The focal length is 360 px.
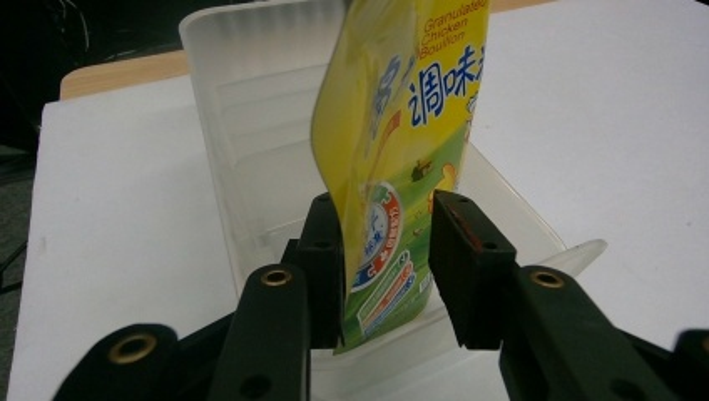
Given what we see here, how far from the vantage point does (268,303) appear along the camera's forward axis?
0.065m

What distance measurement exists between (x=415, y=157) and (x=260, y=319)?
3.72 inches

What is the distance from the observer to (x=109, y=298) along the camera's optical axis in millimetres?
202

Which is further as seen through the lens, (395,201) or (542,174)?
(542,174)

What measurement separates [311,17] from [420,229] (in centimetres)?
18.3

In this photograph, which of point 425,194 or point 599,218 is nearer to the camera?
point 425,194

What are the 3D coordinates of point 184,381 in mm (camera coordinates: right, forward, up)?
(-29, 61, -31)

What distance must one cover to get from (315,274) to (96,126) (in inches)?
12.09

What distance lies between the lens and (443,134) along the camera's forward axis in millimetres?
144

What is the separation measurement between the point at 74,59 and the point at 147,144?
1395mm

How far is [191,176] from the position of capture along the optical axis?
0.264 m

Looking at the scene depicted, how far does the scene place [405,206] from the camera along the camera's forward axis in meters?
0.144

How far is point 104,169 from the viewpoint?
0.264 meters

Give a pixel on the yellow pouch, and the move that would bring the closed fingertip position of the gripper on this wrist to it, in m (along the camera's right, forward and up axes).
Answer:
(393, 126), offset (0.003, 0.009, 0.031)

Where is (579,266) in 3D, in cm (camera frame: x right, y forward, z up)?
(8.6, 13.6, -2.5)

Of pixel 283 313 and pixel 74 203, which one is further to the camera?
pixel 74 203

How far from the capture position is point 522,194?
0.857ft

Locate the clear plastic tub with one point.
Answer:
(251, 151)

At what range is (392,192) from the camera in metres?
0.137
